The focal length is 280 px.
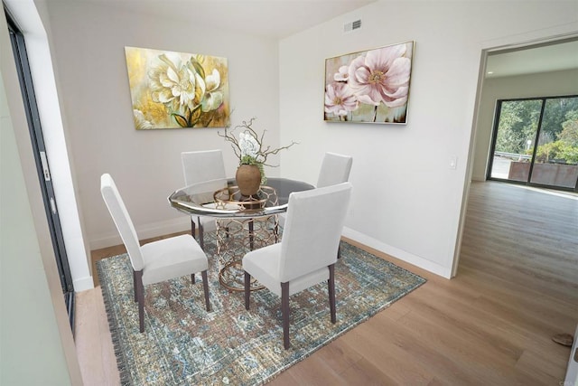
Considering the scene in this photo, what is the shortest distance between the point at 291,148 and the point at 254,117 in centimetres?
72

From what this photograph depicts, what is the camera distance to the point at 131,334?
1941 millimetres

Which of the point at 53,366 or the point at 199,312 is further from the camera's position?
the point at 199,312

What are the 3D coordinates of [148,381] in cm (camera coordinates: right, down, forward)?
(-79, 106, 159)

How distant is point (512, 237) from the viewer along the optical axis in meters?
3.68

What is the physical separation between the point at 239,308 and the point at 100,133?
8.05ft

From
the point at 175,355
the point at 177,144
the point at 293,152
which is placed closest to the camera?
the point at 175,355

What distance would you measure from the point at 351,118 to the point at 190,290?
8.06 feet

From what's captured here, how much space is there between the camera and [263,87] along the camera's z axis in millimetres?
4137

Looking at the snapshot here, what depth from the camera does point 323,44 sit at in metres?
3.49

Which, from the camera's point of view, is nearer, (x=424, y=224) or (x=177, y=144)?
(x=424, y=224)

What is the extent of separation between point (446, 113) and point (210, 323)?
2.61m

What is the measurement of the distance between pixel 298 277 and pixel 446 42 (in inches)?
91.2

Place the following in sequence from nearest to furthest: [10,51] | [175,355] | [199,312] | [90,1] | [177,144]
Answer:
[10,51] → [175,355] → [199,312] → [90,1] → [177,144]

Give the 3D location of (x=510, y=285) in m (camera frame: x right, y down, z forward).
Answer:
(2.03, 0.84, 2.58)

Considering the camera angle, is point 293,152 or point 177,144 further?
point 293,152

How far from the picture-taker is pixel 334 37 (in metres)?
3.34

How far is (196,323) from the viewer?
6.72ft

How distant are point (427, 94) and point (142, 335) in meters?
3.04

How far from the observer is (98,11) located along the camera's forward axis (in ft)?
9.38

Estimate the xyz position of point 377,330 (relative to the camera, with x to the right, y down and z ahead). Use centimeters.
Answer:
(64, 98, 202)

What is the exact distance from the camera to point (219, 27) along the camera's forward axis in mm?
3555

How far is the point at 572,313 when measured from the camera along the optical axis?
2197 mm
